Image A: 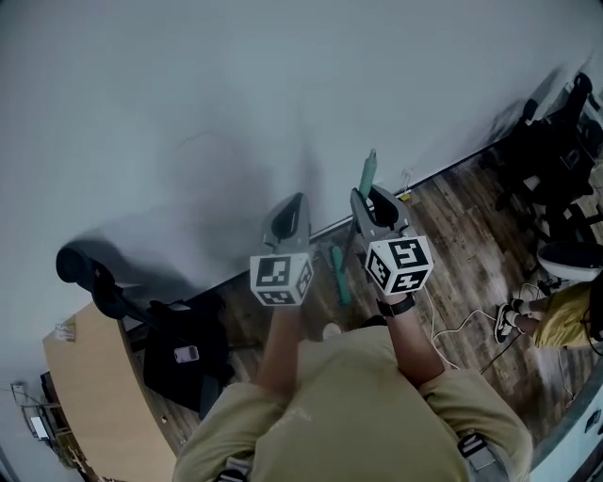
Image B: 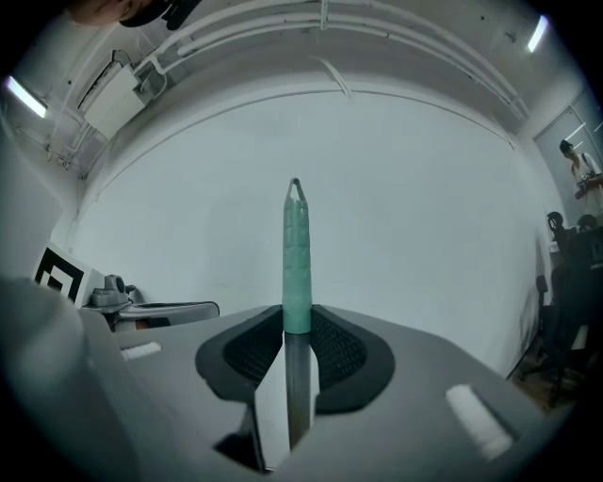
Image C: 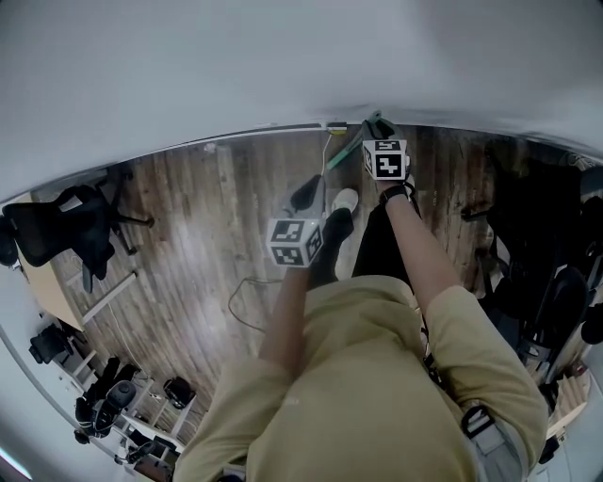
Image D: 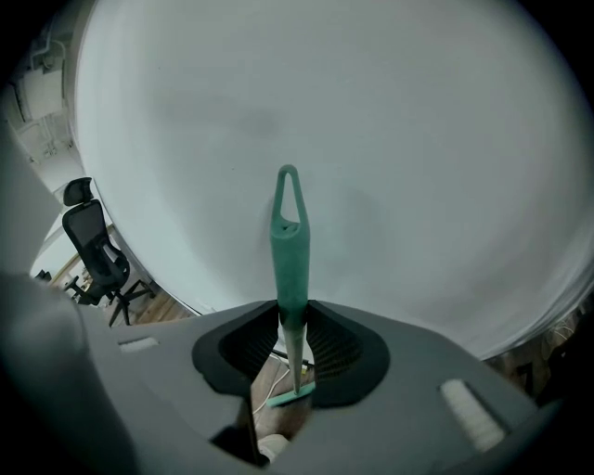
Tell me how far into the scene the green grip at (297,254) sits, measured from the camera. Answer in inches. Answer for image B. about 4.1 inches
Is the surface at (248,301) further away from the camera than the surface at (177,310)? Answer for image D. no
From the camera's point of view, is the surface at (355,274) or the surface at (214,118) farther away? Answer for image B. the surface at (214,118)
